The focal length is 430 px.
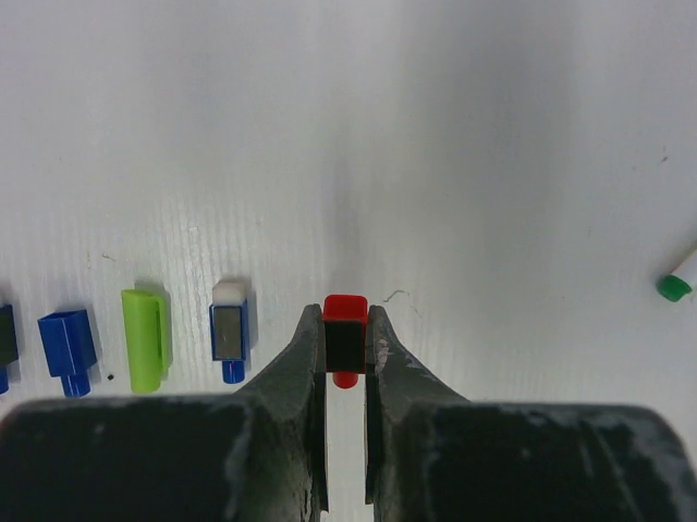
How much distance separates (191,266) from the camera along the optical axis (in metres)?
0.17

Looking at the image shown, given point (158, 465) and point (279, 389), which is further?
point (279, 389)

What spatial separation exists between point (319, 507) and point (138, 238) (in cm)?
12.7

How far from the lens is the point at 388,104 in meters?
0.16

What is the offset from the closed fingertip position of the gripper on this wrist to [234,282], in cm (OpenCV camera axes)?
(-4.6, -1.0, 2.0)

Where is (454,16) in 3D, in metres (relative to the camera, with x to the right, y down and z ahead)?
(0.037, -0.091, 0.157)

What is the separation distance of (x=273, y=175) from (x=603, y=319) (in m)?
0.15

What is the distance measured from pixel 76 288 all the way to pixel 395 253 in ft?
0.42

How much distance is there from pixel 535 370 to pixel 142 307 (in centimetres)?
16.4

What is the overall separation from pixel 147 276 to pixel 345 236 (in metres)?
0.08

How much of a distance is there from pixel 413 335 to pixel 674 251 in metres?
0.12

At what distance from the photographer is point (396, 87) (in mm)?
160

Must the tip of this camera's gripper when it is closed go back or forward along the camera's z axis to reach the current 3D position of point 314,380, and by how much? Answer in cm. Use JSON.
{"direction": "back", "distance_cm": 6.4}

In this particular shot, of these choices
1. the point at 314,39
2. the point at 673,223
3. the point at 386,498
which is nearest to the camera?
the point at 386,498

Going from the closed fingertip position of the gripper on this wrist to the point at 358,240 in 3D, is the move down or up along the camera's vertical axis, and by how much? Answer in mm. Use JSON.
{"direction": "up", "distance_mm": 27}

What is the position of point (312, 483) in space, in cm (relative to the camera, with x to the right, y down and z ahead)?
(-0.7, 3.5, 6.6)

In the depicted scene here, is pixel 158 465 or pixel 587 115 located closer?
pixel 158 465

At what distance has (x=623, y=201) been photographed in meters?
0.17

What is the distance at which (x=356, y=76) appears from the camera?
0.16 m

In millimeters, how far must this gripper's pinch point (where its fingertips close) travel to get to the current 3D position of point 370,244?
34

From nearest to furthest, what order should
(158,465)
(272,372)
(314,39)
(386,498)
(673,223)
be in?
(158,465) → (386,498) → (272,372) → (314,39) → (673,223)

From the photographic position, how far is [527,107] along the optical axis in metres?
0.17

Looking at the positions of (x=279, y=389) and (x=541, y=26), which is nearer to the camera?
(x=279, y=389)

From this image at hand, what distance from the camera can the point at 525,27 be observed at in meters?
0.16

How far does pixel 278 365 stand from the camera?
93 mm

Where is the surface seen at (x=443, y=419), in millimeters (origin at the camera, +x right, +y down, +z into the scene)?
(7, 13, 35)

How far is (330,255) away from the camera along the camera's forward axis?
0.17 metres
